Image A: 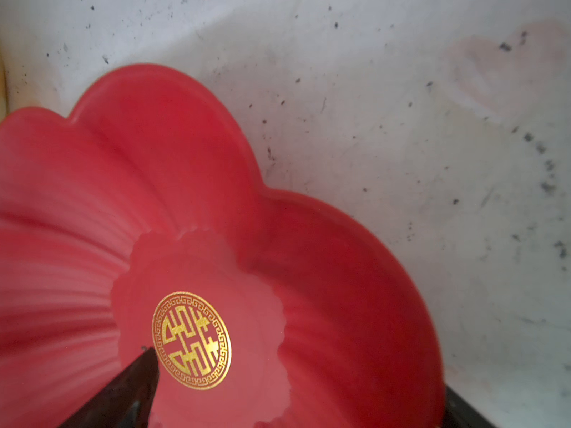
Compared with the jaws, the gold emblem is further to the left in the image.
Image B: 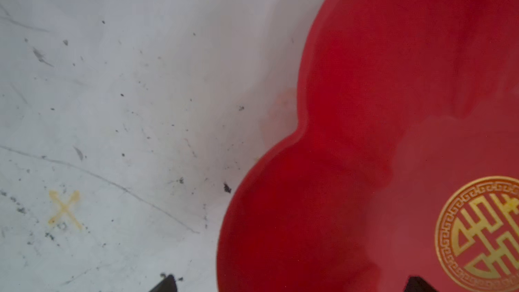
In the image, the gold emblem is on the right.
